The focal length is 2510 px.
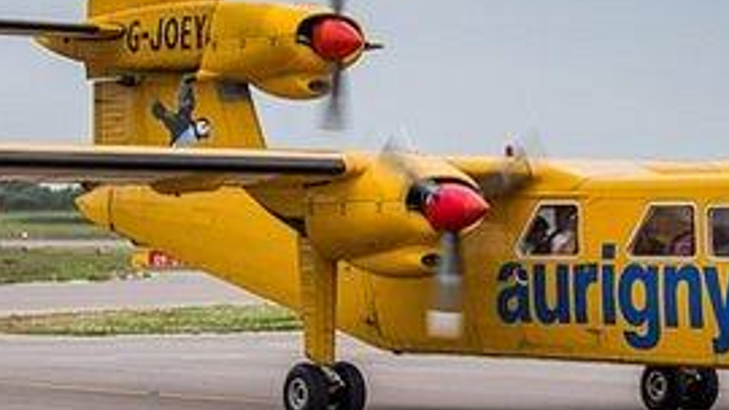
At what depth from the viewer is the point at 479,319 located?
1021 inches

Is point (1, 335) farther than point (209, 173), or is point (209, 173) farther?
point (1, 335)

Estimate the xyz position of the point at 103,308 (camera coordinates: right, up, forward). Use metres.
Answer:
(-5.46, -2.18, 52.97)

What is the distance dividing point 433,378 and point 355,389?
290 inches

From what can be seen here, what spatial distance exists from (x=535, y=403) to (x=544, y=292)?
2958mm

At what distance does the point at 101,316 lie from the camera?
48.7 m

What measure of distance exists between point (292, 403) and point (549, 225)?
316cm

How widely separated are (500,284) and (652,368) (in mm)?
1925

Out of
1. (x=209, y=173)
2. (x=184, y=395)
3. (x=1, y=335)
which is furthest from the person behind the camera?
(x=1, y=335)

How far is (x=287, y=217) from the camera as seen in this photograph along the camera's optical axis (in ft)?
84.8

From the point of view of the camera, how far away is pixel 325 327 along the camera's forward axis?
25698 mm

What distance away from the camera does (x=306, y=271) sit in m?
25.9

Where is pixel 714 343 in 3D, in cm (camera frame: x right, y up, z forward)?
(329, -131, 2349)

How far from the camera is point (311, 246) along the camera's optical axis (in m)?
25.7

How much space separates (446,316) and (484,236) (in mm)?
927

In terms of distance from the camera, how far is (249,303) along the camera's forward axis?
199 feet

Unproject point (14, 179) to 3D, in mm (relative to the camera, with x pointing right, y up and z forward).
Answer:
(-3309, 241, 24007)

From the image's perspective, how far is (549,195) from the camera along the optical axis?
25.5 metres

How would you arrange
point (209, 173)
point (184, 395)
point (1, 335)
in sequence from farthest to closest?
point (1, 335) > point (184, 395) > point (209, 173)

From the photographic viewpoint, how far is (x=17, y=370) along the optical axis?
3305 centimetres

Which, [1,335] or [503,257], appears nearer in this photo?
[503,257]

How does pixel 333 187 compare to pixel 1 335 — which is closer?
pixel 333 187

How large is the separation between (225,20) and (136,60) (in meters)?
1.56
